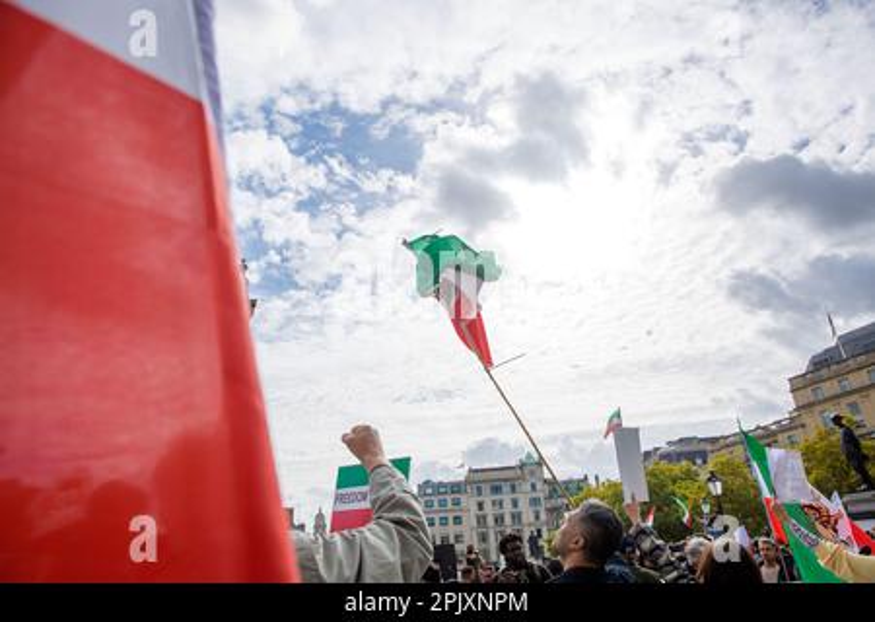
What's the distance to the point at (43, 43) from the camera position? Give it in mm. 1747
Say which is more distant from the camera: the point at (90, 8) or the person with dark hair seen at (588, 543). person with dark hair seen at (588, 543)
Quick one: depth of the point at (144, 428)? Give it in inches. 63.9
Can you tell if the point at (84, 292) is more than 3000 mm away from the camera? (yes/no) no
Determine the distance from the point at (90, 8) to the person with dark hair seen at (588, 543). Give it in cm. 243.4
